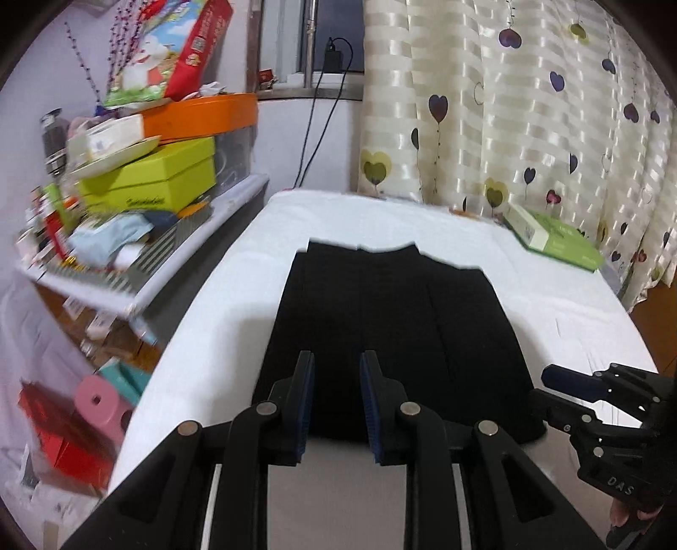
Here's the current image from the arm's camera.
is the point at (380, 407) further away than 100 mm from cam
No
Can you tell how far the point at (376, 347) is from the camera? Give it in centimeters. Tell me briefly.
The depth of the point at (376, 347) is 17.7 cm.
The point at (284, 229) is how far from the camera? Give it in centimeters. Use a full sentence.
The point at (284, 229) appears at a camera distance of 34.4 cm.
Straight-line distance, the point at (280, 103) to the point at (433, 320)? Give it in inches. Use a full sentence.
The actual distance between the point at (280, 103) and the point at (433, 320) is close to 22.3 in.
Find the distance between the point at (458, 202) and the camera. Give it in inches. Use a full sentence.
The point at (458, 202) appears at a camera distance of 18.8 in.
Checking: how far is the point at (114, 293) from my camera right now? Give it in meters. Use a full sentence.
The camera sees the point at (114, 293) at a depth of 0.242 m.
